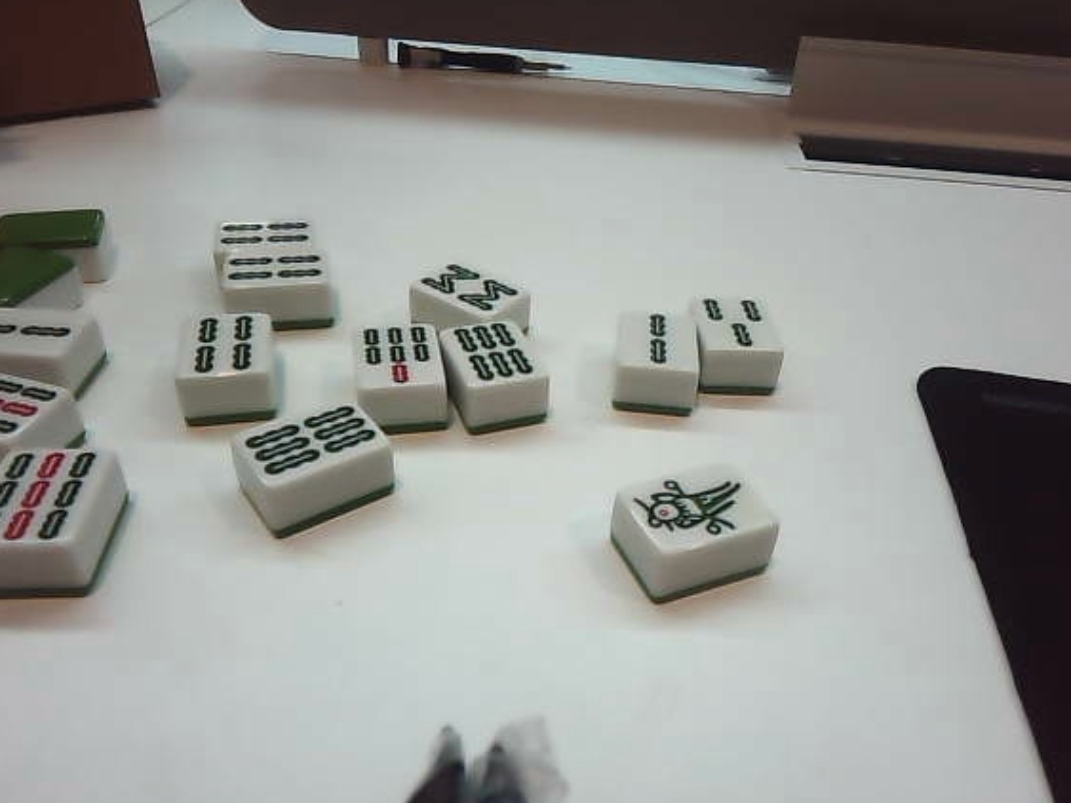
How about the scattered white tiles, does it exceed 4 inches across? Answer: No.
